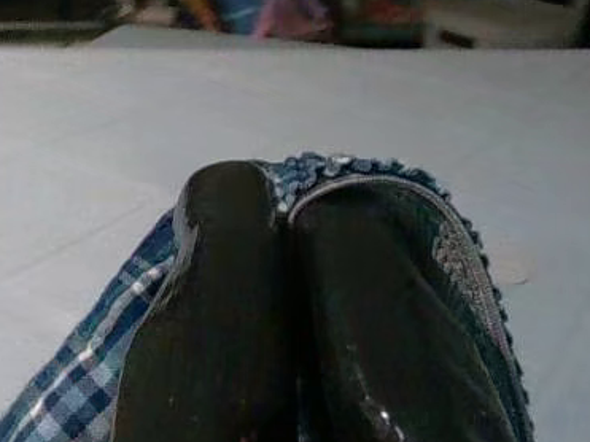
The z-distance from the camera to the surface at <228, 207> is 80 mm.
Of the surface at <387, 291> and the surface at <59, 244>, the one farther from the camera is the surface at <59, 244>.
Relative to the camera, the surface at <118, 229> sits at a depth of 335 mm.
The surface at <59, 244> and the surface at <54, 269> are 22 mm apart.
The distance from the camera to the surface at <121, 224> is 338 mm.
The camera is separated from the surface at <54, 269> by 301 mm.
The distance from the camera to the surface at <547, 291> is 314 mm.
